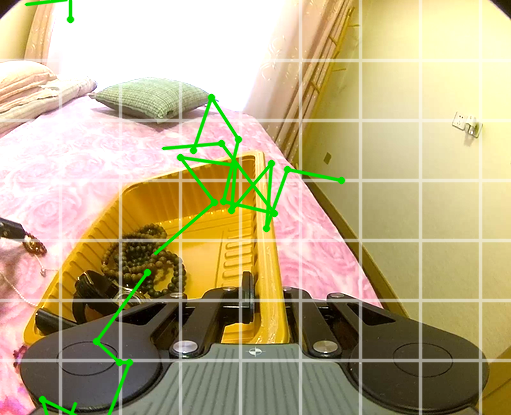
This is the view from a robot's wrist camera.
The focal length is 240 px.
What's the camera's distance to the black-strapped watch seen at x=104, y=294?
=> 14.7 centimetres
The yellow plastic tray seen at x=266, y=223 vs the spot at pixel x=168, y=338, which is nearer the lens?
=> the spot at pixel x=168, y=338
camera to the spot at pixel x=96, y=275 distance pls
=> 14.9 centimetres
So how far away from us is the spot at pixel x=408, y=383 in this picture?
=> 3.6 centimetres
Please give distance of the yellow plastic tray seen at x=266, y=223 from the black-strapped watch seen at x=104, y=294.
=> 13.1 centimetres
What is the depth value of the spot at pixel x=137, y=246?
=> 25.2 centimetres
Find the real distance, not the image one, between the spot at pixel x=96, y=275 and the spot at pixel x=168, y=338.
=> 12.6 centimetres
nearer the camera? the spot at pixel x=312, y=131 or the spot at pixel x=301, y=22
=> the spot at pixel x=301, y=22
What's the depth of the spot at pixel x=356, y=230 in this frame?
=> 152.5 centimetres
